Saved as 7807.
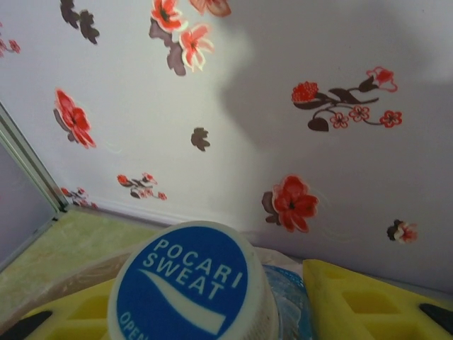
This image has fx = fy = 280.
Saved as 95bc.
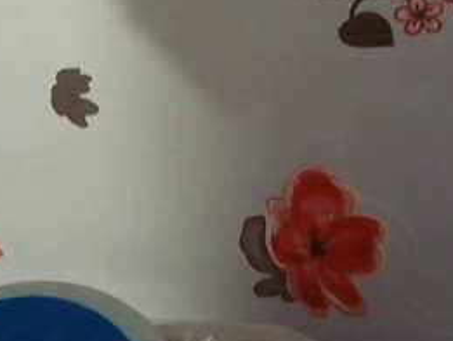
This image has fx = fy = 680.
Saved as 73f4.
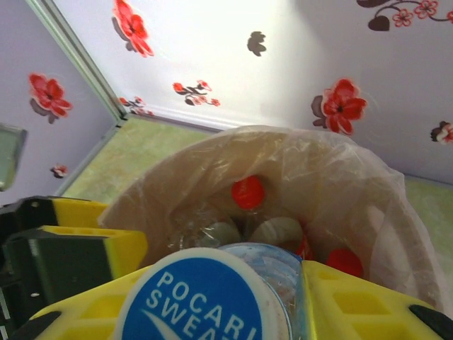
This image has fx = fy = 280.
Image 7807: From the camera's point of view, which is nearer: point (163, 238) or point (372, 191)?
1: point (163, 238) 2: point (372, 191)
1
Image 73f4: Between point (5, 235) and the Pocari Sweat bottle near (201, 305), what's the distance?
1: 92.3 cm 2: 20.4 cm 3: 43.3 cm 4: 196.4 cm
2
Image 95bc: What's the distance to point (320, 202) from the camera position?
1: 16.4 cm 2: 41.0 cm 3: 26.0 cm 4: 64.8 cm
2
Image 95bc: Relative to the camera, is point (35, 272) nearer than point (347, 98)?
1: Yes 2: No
2
